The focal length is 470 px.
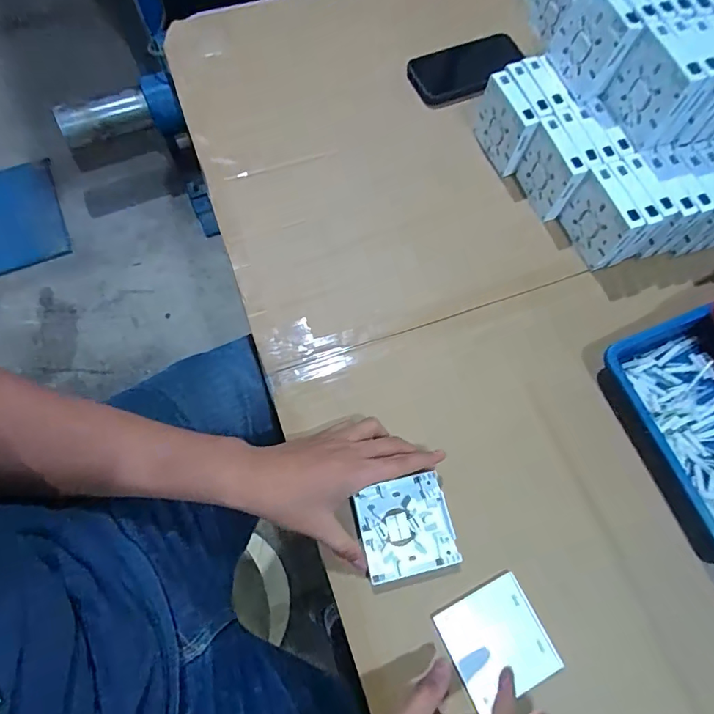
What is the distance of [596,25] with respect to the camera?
0.51 meters

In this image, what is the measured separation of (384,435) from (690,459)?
0.32 meters

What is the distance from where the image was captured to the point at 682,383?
1.653ft

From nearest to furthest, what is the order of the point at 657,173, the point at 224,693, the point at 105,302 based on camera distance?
1. the point at 224,693
2. the point at 657,173
3. the point at 105,302

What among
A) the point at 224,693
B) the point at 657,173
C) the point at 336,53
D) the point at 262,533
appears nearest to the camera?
the point at 224,693

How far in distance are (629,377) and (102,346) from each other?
4.224ft

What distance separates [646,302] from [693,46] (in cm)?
26.1

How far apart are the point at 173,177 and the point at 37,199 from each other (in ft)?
1.33

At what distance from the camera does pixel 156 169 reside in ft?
4.79

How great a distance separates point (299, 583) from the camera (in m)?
1.15

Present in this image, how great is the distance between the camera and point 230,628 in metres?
0.41

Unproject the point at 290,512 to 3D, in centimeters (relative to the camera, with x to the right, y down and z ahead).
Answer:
(-5.6, 13.2, 40.2)

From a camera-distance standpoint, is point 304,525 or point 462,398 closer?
point 304,525

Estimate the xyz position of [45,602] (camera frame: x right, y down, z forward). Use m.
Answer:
(-0.201, 0.158, 0.305)

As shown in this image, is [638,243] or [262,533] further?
[262,533]

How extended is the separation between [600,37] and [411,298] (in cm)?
34.5

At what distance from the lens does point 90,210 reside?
1497mm

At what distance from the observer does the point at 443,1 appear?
0.81 metres

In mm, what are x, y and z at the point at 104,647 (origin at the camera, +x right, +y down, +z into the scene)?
(-166, 191, 312)

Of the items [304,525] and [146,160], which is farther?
[146,160]

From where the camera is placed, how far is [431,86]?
0.66 meters

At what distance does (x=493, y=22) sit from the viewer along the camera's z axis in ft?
2.59

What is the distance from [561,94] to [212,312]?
104.8 centimetres
